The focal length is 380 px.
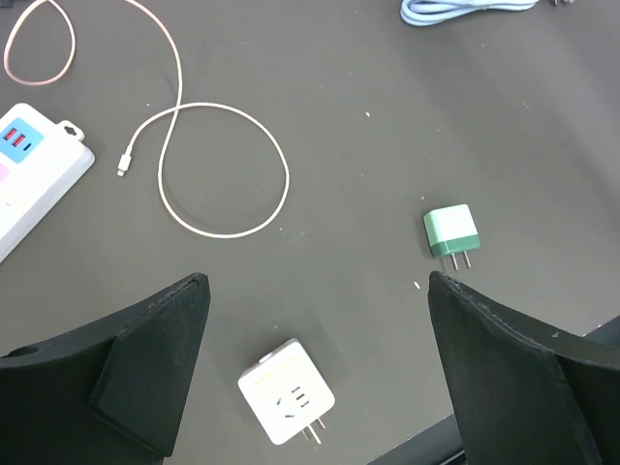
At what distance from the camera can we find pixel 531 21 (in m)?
0.448

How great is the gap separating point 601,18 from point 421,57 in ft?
0.781

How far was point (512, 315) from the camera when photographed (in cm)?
9.8

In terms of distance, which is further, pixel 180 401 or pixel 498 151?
pixel 498 151

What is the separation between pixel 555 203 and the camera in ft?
1.313

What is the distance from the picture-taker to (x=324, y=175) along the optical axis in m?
0.386

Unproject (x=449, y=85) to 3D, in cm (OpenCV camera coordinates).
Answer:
(15.0, -16.5, 42.0)

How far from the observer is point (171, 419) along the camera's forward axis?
0.367 feet

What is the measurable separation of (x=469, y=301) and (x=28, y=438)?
10.4 centimetres

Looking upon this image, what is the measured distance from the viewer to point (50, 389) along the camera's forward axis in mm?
62

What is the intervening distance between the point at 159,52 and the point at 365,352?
375mm

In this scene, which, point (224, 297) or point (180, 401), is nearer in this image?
point (180, 401)

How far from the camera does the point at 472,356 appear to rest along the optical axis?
4.13 inches

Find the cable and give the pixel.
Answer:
[178, 106]

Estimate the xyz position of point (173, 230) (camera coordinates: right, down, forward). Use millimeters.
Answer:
(-135, -3, 362)

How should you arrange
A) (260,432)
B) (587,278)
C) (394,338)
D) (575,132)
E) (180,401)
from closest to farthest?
(180,401)
(260,432)
(394,338)
(587,278)
(575,132)

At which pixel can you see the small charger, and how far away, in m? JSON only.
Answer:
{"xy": [452, 232], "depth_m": 0.356}

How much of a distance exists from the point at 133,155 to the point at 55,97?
0.103m

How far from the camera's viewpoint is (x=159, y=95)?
39.1 cm
